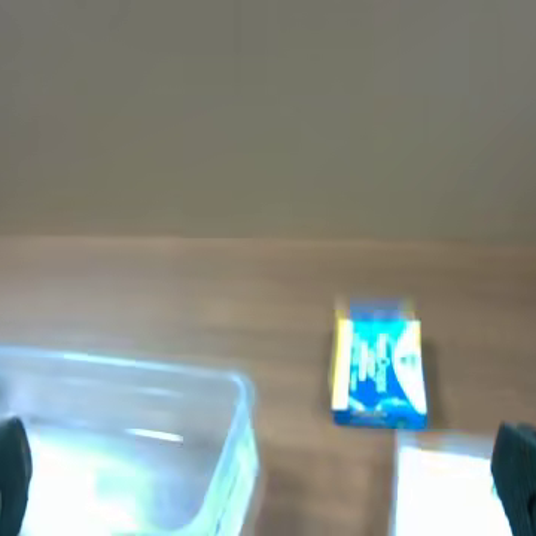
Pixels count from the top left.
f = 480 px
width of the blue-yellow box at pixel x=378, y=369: 3 inches
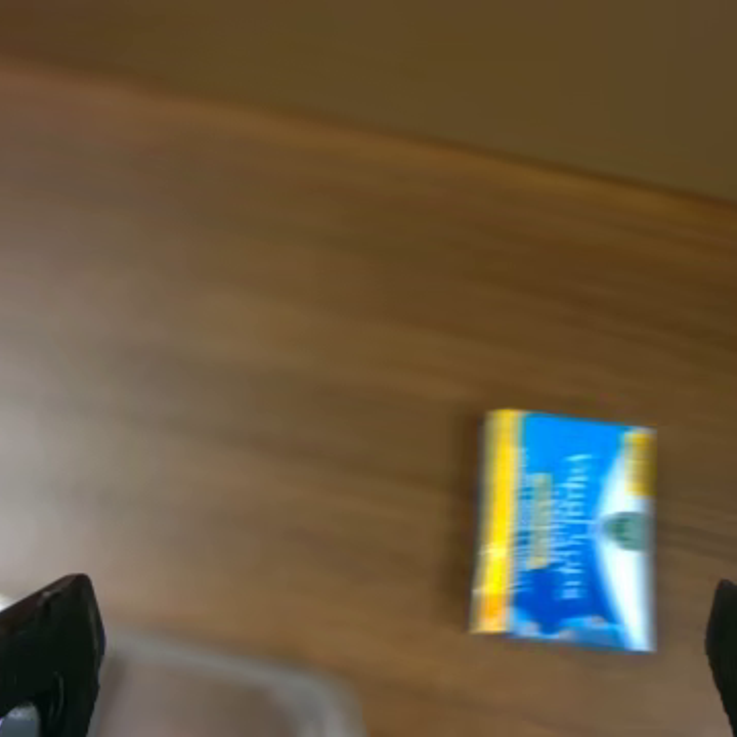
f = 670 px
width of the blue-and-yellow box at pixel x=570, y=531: 4 inches
